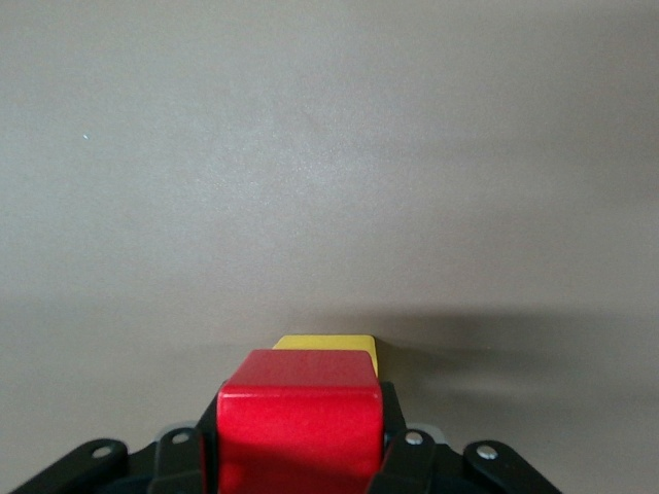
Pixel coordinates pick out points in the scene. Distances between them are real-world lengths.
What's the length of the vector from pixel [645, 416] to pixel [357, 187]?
About 19.1 cm
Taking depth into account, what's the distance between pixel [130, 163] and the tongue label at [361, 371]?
Not in this picture
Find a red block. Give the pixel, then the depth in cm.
[298, 419], 11.8 cm
